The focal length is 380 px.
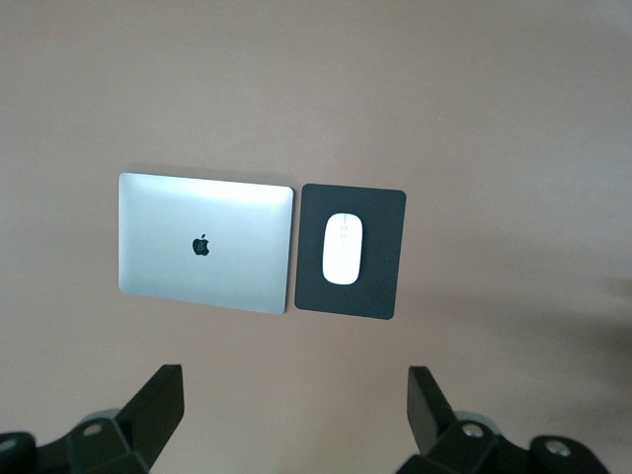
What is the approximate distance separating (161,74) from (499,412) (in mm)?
777

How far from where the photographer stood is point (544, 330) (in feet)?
1.93

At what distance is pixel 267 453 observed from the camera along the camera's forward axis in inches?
27.07

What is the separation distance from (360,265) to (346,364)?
0.17 m

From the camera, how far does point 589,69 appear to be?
53.2 cm

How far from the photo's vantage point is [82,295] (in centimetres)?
69.5

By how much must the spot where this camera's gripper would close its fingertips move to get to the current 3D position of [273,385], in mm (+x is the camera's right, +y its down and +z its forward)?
(-70, 190, 503)

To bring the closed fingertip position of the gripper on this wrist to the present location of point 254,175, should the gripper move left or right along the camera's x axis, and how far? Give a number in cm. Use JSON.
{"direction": "left", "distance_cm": 9.5}

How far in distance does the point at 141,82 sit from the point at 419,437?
0.68 metres

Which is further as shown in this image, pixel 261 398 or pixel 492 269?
pixel 261 398

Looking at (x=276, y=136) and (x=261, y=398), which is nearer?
(x=276, y=136)

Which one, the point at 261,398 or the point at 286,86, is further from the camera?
the point at 261,398

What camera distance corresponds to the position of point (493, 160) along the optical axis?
0.57 m

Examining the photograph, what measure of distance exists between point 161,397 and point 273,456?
651 millimetres

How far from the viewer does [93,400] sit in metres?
0.72

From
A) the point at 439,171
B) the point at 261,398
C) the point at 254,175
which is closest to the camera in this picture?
the point at 439,171

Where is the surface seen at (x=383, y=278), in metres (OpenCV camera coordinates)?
(0.103, 0.060, 0.613)

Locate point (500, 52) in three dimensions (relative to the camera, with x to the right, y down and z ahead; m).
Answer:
(0.260, -0.270, 0.544)

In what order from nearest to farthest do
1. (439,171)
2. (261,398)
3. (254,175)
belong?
1. (439,171)
2. (254,175)
3. (261,398)

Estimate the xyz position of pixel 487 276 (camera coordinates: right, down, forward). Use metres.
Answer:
(0.260, 0.055, 0.590)

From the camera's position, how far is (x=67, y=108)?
0.65 metres

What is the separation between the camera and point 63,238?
68.5 centimetres

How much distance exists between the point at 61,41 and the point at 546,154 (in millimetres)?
794

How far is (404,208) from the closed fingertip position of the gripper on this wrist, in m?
0.47

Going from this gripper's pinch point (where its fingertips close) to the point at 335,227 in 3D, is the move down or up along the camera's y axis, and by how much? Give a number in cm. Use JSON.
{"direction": "up", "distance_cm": 8.4}

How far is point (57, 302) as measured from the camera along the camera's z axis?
2.314ft

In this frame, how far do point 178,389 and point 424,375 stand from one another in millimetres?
94
